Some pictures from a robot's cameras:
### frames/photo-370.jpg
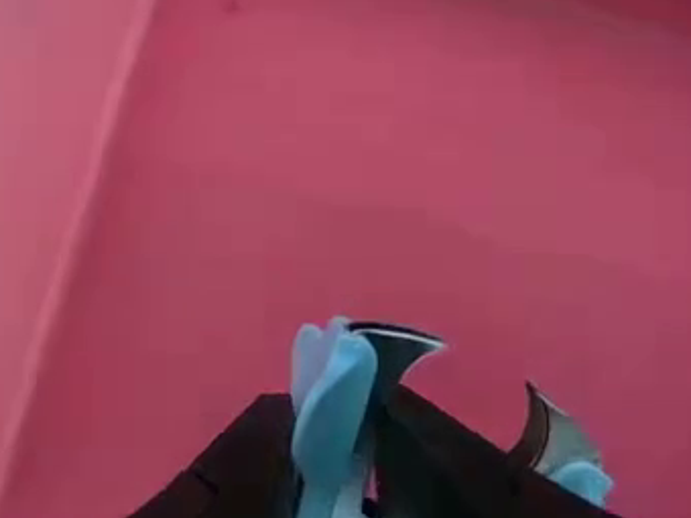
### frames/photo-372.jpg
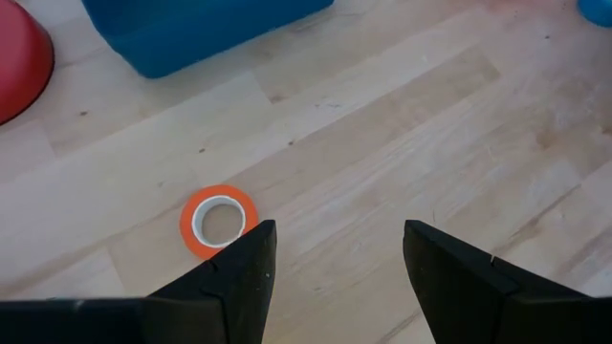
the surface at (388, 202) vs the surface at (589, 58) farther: surface at (589, 58)
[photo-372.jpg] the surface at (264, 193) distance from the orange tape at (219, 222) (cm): 5
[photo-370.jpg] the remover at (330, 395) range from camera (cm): 9
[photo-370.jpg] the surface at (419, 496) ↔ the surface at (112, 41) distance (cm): 12
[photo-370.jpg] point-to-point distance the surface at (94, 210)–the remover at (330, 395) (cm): 8
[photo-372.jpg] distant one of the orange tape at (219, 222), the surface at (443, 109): surface at (443, 109)
